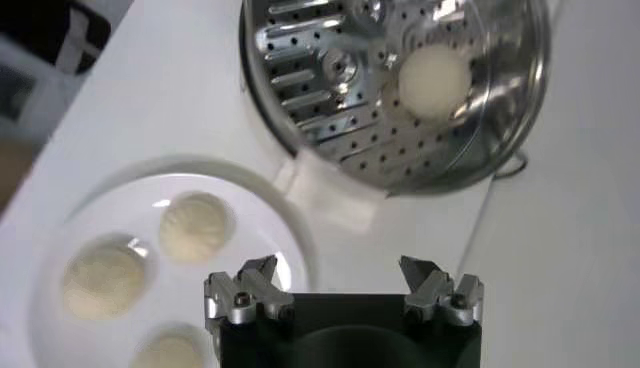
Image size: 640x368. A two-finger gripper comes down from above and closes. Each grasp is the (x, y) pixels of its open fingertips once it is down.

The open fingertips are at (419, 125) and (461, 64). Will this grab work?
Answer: Yes

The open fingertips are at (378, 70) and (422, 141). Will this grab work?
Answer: No

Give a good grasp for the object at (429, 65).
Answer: [[406, 50], [457, 115]]

